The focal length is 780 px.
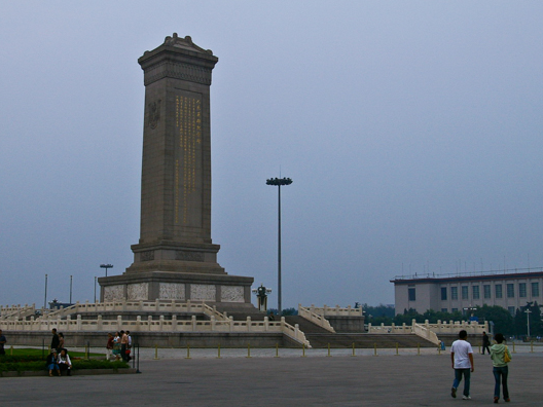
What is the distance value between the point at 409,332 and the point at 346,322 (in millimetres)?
5667

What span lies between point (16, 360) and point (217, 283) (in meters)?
29.7

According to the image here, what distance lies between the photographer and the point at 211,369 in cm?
2628

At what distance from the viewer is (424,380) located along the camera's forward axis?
864 inches

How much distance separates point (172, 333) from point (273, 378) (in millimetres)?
19562

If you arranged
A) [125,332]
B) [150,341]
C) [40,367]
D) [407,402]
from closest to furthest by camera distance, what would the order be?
[407,402] < [40,367] < [125,332] < [150,341]

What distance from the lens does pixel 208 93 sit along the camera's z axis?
58.5 m

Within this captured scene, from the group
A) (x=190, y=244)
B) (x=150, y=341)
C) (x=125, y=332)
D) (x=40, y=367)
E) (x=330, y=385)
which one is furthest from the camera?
(x=190, y=244)

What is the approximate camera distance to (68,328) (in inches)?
1670

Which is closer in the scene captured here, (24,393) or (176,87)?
(24,393)

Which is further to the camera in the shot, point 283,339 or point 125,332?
point 283,339

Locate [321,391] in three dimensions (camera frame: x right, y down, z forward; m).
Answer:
(1.18, 4.43, 18.54)

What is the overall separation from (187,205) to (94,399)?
40186 mm

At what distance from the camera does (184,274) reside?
5388cm

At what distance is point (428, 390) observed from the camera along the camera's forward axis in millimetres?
19119

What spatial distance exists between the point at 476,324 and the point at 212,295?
59.9 ft

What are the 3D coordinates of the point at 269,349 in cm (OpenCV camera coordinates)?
(-8, 768, 4110)

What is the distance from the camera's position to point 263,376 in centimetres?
2300

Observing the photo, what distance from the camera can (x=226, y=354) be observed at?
1446 inches

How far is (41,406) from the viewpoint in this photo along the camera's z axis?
50.1ft

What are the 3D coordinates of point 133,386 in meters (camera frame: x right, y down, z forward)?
(-3.48, 4.61, 19.67)

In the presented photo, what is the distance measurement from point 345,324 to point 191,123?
18.2m

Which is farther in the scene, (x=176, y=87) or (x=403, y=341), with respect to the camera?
(x=176, y=87)
